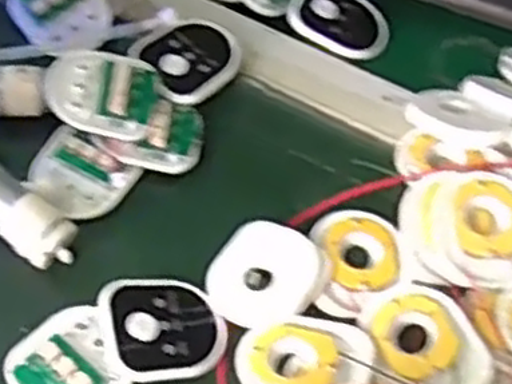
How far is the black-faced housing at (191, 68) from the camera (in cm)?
48.7
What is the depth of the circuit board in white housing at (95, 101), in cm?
46.5
